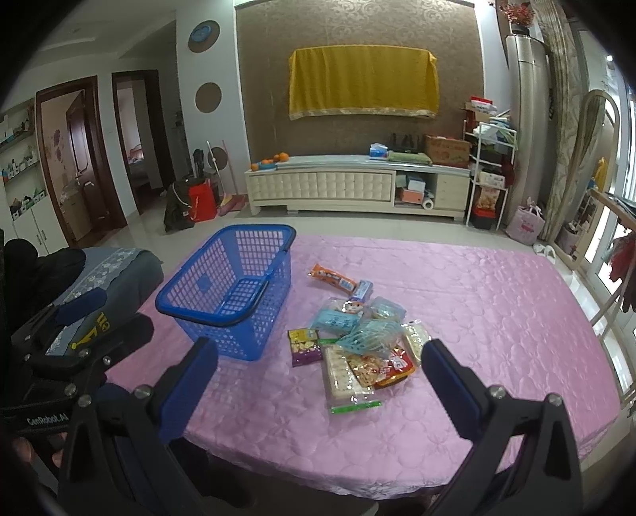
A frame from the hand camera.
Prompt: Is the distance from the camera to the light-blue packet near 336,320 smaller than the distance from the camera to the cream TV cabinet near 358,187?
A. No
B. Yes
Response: B.

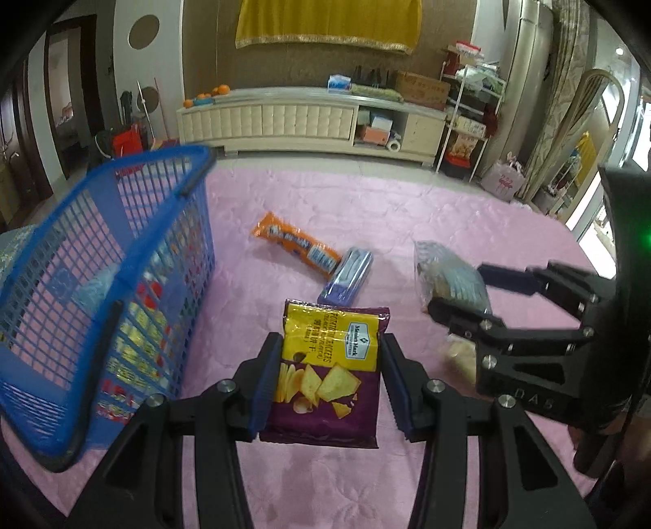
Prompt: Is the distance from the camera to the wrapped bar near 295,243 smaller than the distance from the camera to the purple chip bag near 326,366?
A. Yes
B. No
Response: B.

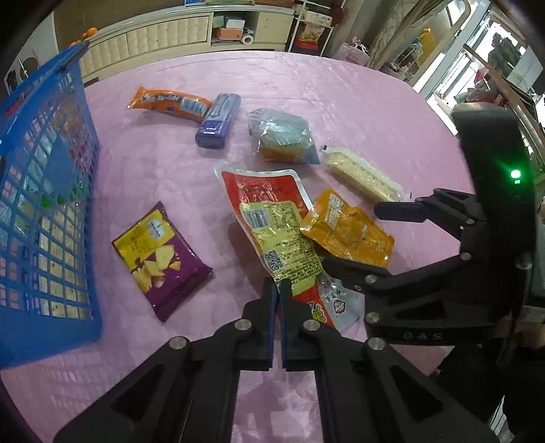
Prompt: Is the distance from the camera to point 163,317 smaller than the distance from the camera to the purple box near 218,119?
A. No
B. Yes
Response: B.

